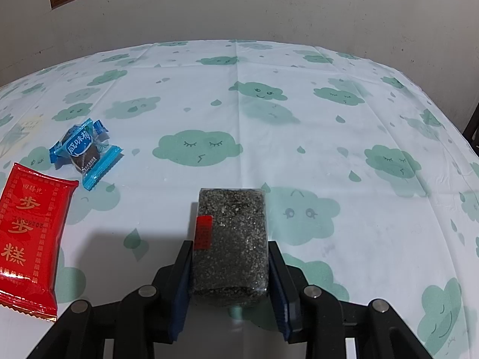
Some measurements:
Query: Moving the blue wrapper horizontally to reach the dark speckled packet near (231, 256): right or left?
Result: right
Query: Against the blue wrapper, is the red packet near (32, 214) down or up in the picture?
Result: down
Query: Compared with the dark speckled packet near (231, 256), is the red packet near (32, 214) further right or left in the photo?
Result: left
